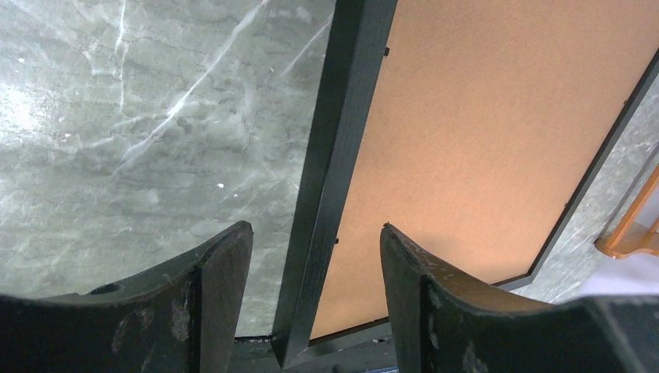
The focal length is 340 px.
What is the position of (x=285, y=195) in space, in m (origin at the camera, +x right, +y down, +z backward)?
(-0.027, 0.004, -0.210)

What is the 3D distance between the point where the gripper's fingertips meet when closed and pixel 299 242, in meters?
0.071

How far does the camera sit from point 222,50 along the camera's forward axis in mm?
154

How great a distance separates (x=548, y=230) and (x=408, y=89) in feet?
0.986

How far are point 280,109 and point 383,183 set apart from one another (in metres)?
0.081

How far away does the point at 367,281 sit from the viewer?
0.853ft

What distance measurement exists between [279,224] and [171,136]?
0.287 ft

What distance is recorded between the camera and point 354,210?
0.708 ft

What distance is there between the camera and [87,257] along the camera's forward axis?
17.0 centimetres

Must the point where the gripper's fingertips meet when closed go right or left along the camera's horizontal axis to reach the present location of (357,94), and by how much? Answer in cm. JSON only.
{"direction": "right", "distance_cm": 2.0}

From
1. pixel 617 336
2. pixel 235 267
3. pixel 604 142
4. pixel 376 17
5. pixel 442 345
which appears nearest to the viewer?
pixel 617 336

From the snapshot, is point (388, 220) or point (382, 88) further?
point (388, 220)

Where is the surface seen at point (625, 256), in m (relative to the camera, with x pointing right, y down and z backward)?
(0.473, 0.107, -0.529)

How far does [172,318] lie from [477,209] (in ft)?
0.877

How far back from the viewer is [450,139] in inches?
8.98

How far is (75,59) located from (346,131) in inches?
4.74

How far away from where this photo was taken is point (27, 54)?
0.124 m

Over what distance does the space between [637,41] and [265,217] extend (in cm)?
34.3

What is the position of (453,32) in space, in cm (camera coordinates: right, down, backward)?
(7.0, -8.8, -18.8)

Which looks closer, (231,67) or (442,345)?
(442,345)

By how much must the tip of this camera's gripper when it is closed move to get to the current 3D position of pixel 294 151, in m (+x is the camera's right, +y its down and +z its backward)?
(-0.014, -0.039, -0.049)

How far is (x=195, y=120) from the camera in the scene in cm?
16.3

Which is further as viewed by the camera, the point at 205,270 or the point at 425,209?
the point at 425,209

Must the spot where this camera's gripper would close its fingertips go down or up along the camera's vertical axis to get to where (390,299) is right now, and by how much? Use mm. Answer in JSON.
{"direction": "down", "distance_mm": 24}

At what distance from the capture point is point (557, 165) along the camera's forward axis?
319mm

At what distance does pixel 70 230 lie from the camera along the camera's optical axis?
6.30 inches

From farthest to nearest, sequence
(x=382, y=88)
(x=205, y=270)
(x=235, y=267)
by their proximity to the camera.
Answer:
1. (x=382, y=88)
2. (x=235, y=267)
3. (x=205, y=270)
